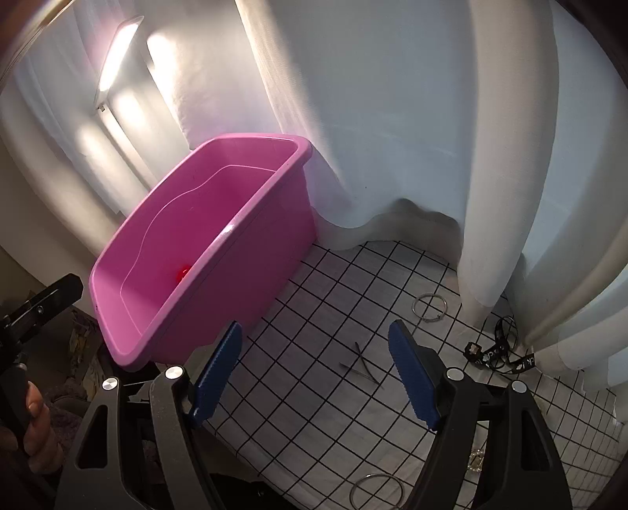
The point at <254, 328> or the point at <315, 368>, farther from camera? Answer in JSON.
Answer: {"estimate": "point at <254, 328>"}
Is the point at <417, 110> nearer than 35cm to the camera or not? Answer in JSON.
Answer: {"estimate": true}
Please compute the straight-line distance between the point at <356, 139> and the point at <333, 144>. (in centimetres) Answer in JSON.
Answer: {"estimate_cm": 2.6}
What distance is the point at <404, 446> from the camera at in centimetres? Answer in JSON.
Answer: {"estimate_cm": 23.5}
Work out how far the point at <333, 144> is from the camera's viewpoint. (in centimetres) Answer in JSON.
Answer: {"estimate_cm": 23.6}
